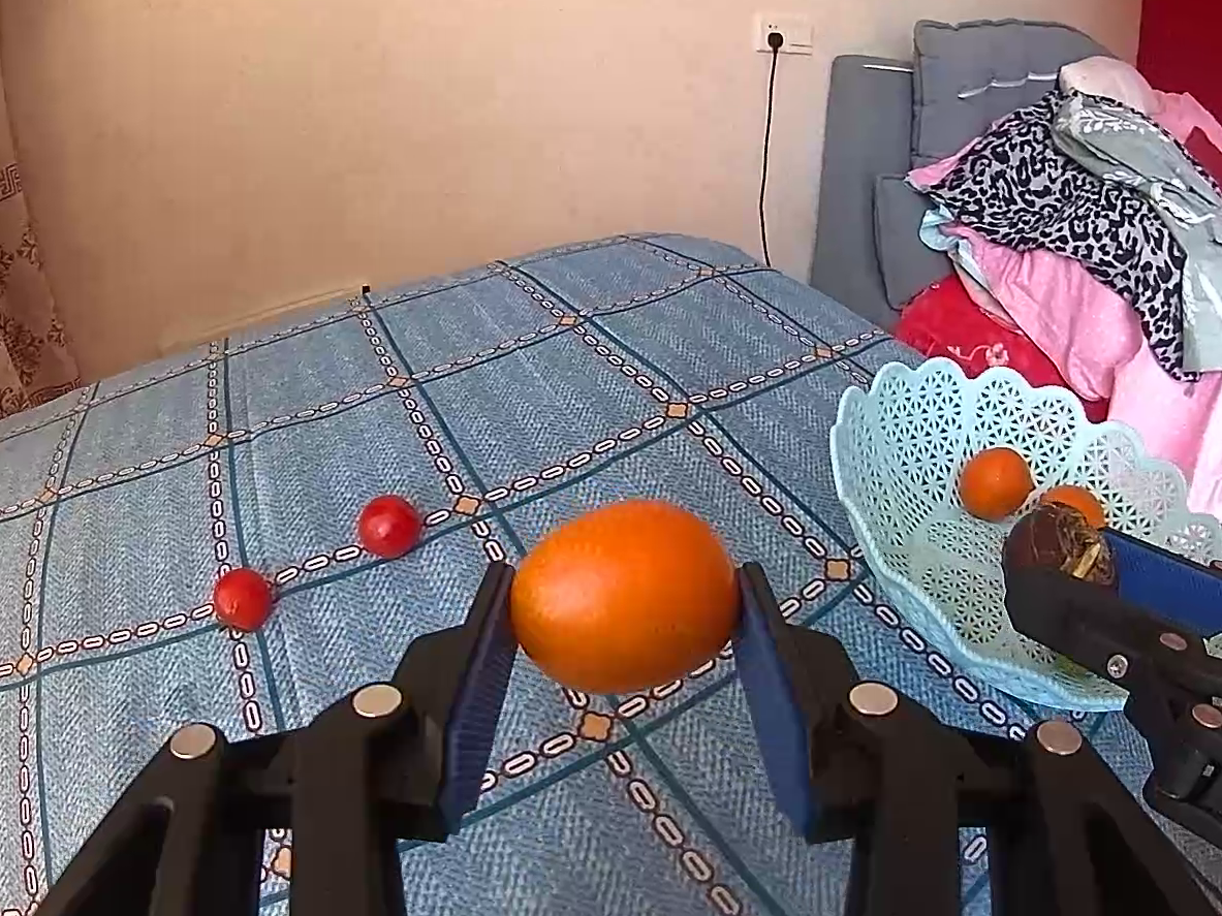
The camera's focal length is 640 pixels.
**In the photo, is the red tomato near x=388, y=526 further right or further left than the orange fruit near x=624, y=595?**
left

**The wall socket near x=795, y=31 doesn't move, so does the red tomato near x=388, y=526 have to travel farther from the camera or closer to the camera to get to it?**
farther

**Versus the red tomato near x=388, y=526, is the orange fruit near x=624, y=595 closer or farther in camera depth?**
closer

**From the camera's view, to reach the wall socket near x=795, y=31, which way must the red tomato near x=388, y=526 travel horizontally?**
right

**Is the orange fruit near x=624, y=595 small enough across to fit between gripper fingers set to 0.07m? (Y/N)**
Y

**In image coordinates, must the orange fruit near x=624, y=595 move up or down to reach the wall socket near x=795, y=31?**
up

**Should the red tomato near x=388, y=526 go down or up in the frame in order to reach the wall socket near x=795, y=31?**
up

